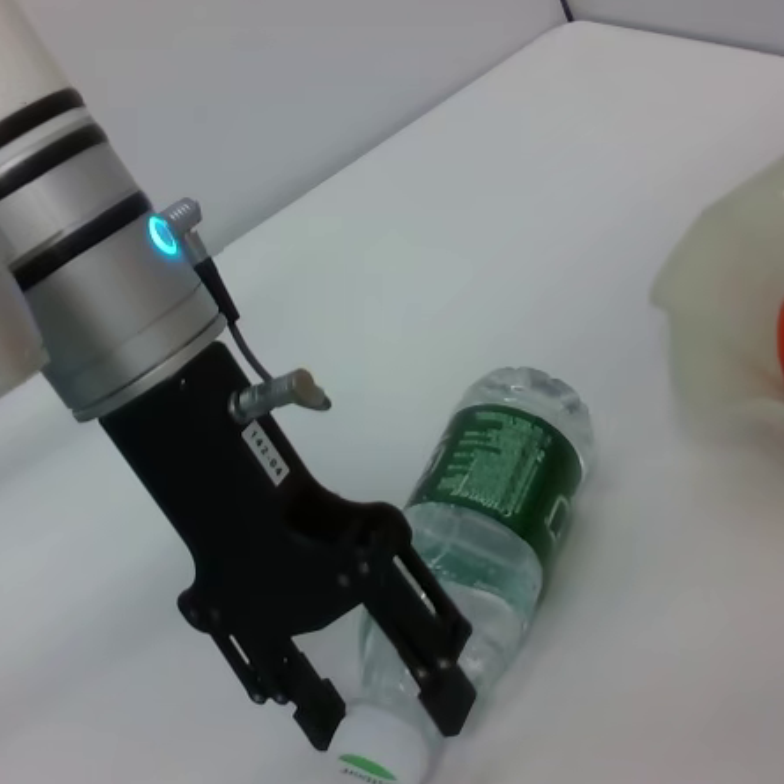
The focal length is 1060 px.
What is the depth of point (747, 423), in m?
0.441
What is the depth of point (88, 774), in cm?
47.1
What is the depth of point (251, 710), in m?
0.453
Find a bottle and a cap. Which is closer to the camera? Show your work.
Bottle: at (506, 471), depth ≈ 40.5 cm
Cap: at (381, 749), depth ≈ 35.4 cm
Compare the depths: 35.4 < 40.5
Closer to the camera: cap
